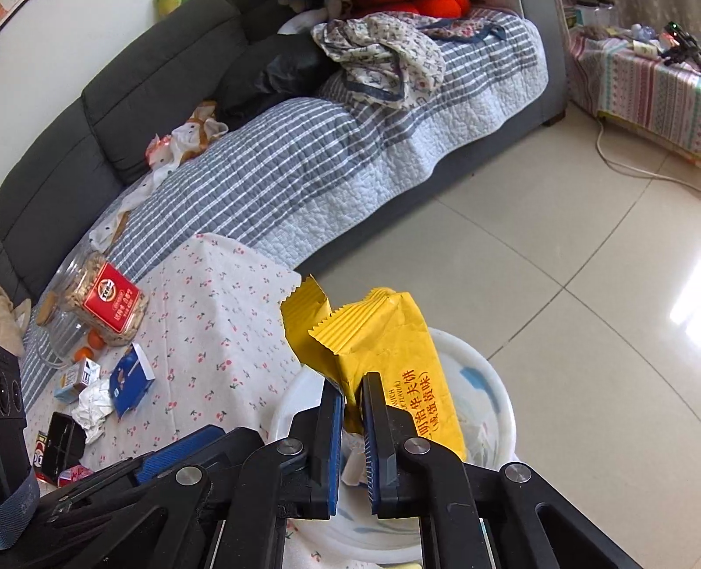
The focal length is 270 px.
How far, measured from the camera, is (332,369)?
116mm

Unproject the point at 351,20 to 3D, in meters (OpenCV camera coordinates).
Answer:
(0.004, -0.603, 0.511)

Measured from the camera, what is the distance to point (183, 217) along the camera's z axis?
481 millimetres

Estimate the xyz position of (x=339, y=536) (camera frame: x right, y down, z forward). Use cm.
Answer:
(-0.7, 17.4, 17.4)

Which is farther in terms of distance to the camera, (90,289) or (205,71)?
(205,71)

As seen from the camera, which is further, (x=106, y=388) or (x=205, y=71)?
(x=205, y=71)

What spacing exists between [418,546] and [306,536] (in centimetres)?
8.0

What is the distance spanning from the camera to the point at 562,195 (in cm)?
64.1

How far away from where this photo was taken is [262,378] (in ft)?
1.044

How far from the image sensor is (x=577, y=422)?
0.380m

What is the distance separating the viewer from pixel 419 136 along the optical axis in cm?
56.9

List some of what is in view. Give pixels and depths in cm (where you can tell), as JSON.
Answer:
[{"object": "red label", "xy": [105, 302], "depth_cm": 34.9}, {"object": "striped quilt", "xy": [307, 166], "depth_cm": 52.7}, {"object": "blue box", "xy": [129, 381], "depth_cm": 30.6}, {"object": "yellow snack wrapper", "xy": [386, 346]}, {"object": "cherry-print tablecloth", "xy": [219, 333], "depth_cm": 33.3}, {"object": "small carton", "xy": [81, 377]}]

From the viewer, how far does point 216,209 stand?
0.497 metres

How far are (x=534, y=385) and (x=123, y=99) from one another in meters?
1.273

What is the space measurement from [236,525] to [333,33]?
0.787 m

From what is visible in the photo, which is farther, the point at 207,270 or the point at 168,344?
the point at 207,270

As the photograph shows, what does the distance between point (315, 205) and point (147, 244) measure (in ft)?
1.046

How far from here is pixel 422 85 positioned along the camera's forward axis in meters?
0.471
